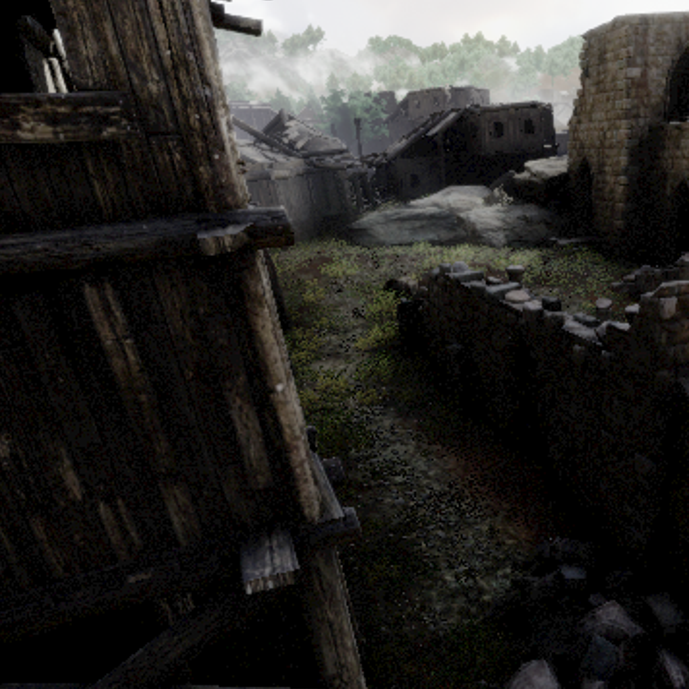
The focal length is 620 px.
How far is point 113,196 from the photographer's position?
499 centimetres

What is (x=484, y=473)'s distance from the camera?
14.5 metres

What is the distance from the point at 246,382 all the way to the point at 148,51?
98.7 inches

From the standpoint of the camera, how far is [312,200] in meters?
37.3

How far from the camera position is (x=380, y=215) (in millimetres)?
35756

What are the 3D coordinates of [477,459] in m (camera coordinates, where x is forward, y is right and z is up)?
(15.08, 3.37, -2.91)

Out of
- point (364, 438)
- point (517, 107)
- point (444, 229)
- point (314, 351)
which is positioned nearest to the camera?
point (364, 438)

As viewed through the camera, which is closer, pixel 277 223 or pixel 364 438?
pixel 277 223

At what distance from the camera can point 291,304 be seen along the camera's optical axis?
2717cm

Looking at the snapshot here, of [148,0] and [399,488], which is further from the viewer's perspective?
[399,488]

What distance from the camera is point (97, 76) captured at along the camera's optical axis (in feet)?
15.5

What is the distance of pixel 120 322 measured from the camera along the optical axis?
5.10m

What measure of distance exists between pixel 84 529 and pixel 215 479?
109 centimetres

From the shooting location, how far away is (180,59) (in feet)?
15.8

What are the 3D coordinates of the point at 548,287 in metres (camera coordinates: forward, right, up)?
(25.94, 8.89, 2.46)

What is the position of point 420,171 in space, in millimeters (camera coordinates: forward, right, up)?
(46579, 5935, 12735)

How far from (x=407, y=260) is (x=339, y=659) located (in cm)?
2522

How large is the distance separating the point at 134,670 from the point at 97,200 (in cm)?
412

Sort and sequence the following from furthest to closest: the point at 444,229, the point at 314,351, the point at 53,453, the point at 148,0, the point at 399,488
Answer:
the point at 444,229 → the point at 314,351 → the point at 399,488 → the point at 53,453 → the point at 148,0

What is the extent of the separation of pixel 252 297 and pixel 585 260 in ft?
85.0

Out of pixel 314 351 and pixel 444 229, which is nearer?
pixel 314 351

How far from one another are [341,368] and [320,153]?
73.8ft

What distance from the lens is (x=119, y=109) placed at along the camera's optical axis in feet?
15.6
